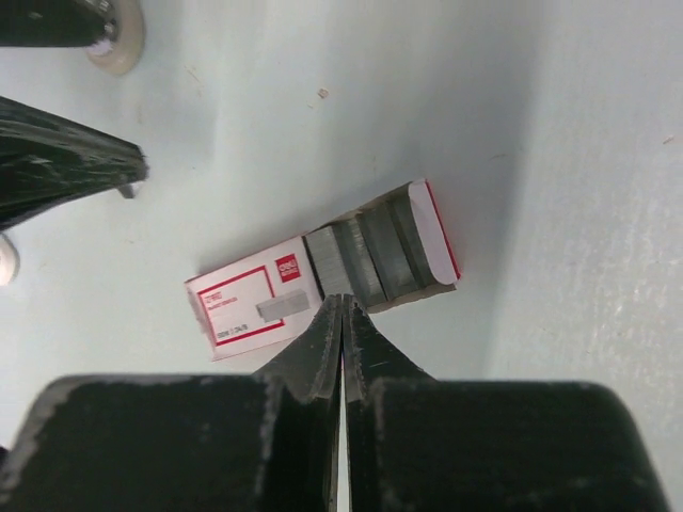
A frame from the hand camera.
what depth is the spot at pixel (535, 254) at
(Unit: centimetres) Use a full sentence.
Relative to the camera, the spot at pixel (535, 254) sits at a depth of 14.2 cm.
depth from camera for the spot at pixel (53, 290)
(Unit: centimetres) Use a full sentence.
The camera sees the spot at pixel (53, 290) at a depth of 25.6 cm.
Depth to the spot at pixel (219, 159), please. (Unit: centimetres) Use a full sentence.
Looking through the camera, the spot at pixel (219, 159) is about 19.4 cm away.
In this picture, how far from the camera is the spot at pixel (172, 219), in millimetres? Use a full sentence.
The camera sees the spot at pixel (172, 219) at a depth of 209 mm.
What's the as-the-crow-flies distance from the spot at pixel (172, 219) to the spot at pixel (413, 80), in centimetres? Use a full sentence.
The segment joining the spot at pixel (172, 219) and the spot at pixel (413, 80) has a length of 13.4 cm.
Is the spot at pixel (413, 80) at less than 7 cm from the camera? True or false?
False
